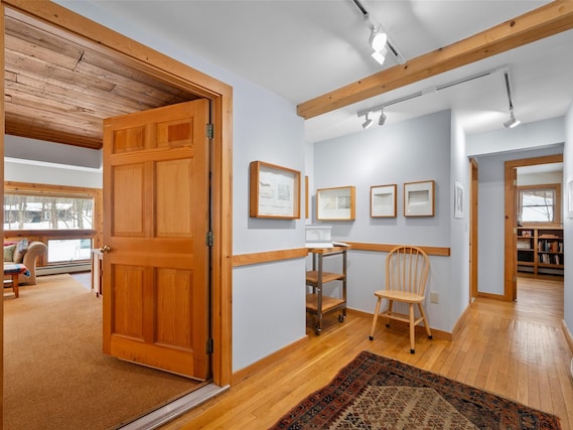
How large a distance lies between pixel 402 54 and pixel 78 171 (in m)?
7.16

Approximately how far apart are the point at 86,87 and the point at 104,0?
4.71 feet

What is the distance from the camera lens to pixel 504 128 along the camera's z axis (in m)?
3.70

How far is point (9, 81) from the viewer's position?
7.89ft

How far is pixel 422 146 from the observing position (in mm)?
3222

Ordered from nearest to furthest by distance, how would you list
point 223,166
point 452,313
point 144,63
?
point 144,63 < point 223,166 < point 452,313

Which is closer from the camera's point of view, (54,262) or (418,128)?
(418,128)

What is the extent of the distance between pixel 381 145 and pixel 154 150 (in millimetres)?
2567

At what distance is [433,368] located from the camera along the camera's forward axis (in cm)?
239

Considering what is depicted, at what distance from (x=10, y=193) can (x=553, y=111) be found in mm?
8889

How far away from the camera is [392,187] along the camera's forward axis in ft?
11.2

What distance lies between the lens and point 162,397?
1.94 meters

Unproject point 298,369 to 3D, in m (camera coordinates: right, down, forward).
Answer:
(0.09, 1.25, 2.34)

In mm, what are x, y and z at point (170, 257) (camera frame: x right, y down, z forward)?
(-896, 326, 2174)

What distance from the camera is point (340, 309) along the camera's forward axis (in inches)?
136

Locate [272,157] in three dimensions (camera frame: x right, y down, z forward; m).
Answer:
(-0.13, -0.49, 2.47)

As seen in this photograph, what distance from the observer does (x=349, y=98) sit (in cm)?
238

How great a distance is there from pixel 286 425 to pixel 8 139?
5131 millimetres

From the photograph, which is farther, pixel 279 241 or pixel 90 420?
pixel 279 241

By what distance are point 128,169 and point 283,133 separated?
1.36 meters

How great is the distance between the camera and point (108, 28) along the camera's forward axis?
147 cm

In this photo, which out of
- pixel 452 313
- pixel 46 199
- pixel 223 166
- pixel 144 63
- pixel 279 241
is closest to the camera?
pixel 144 63
